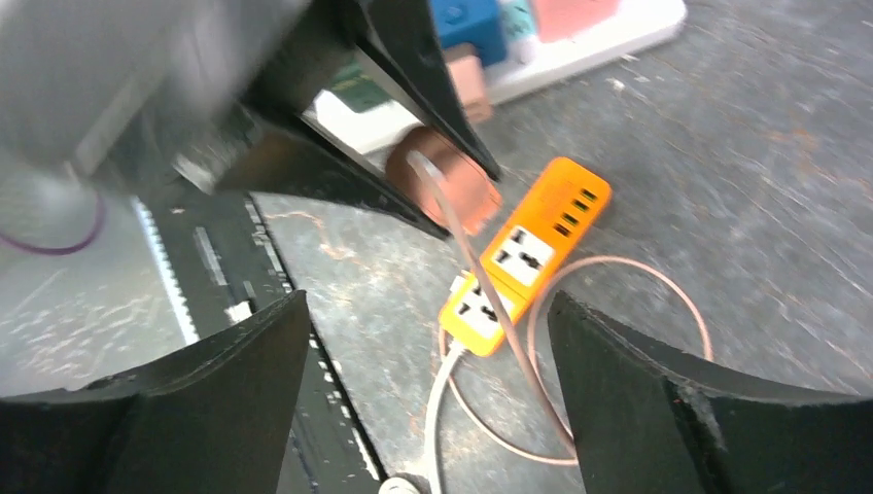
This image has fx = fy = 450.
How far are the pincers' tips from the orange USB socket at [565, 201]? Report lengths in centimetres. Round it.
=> I'd put it at 21cm.
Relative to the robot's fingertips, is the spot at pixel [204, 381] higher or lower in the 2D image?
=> The spot at pixel [204, 381] is lower in the 2D image.
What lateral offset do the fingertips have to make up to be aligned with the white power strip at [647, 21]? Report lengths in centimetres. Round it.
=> Around 16cm to the right.
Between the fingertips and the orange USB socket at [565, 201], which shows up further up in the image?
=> The orange USB socket at [565, 201] is further up in the image.
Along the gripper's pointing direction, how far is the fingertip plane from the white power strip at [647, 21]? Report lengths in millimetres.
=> Approx. 255mm.
